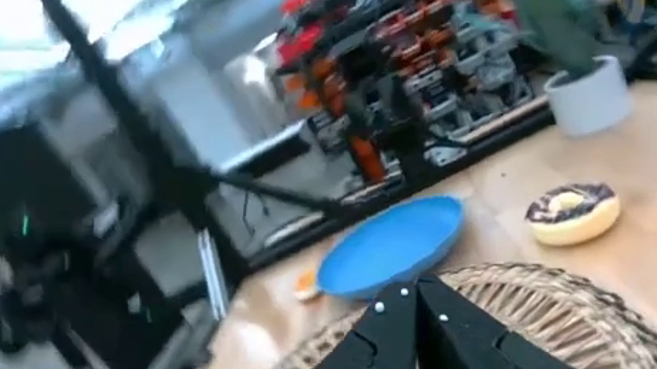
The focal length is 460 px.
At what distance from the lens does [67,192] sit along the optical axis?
2834 mm

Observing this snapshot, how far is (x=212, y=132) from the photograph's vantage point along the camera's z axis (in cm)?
416.1

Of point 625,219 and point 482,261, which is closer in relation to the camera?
point 625,219

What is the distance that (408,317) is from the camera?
0.078m

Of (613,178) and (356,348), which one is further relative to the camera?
(613,178)

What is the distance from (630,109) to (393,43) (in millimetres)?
1716

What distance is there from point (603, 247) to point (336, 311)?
0.929 feet

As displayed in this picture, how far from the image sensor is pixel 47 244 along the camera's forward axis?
30.40 inches

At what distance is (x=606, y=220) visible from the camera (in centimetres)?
37.1

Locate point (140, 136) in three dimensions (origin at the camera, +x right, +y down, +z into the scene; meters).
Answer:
(-0.297, -0.074, 0.774)

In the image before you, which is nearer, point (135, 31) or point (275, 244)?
point (275, 244)

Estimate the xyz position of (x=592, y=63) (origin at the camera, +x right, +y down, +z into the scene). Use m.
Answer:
(0.341, -0.157, 0.577)

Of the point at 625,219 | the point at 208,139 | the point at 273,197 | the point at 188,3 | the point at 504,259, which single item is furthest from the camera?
the point at 208,139

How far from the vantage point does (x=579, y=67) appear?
58.1 cm

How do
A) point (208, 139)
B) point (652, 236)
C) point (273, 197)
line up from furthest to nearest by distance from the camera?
point (208, 139) > point (273, 197) > point (652, 236)

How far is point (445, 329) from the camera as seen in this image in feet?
0.244

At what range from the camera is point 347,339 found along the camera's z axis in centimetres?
7.0

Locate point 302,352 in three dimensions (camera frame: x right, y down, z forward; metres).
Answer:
(-0.026, 0.170, 0.460)

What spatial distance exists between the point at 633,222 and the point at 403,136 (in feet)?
1.316

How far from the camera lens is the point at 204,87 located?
4066mm

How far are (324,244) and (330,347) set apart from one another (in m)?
0.322

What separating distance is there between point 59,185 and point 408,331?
314.5cm

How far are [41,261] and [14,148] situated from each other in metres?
2.303
